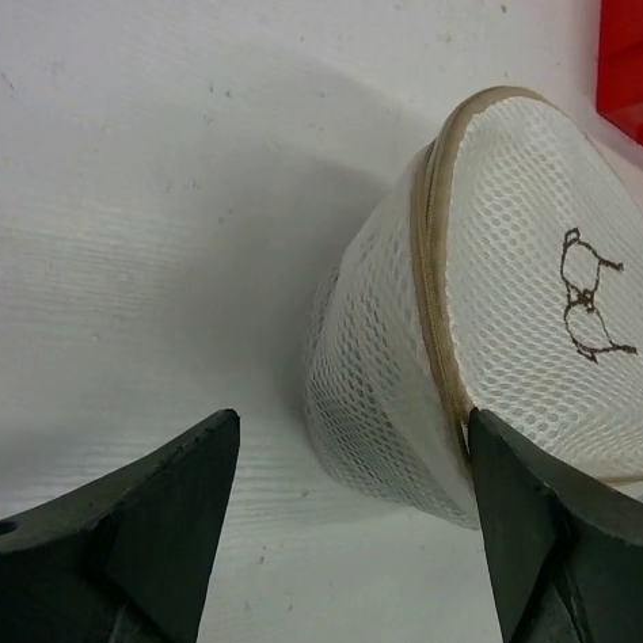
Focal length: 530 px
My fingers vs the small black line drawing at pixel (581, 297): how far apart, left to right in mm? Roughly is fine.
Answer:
82 millimeters right
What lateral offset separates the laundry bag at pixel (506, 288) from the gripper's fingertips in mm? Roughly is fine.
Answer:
48 millimeters right
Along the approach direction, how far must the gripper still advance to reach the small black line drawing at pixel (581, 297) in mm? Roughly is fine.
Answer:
roughly 62 millimeters
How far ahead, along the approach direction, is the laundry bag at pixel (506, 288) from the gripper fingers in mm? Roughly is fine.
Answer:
roughly 48 millimeters
